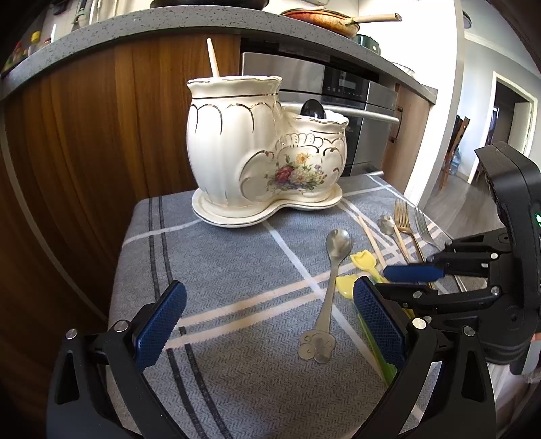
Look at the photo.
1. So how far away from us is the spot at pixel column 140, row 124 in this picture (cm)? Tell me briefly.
The distance from the camera to the spot at pixel column 140, row 124 is 26.5 cm.
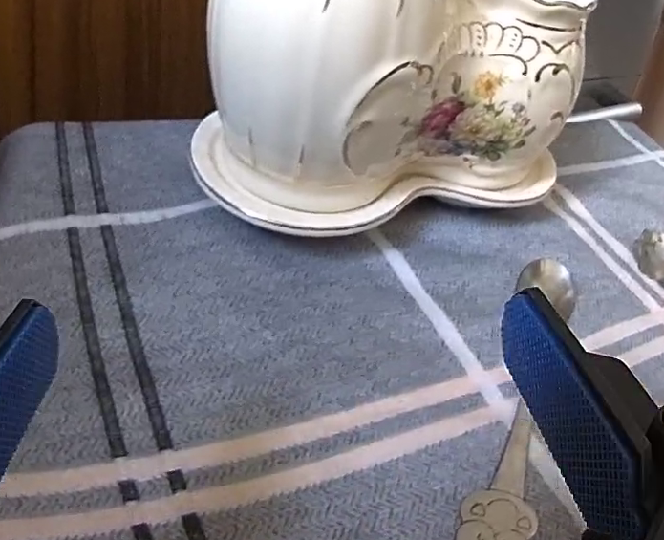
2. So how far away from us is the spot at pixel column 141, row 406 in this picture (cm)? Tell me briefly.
The distance from the camera to the spot at pixel column 141, row 406 is 18.2 cm.
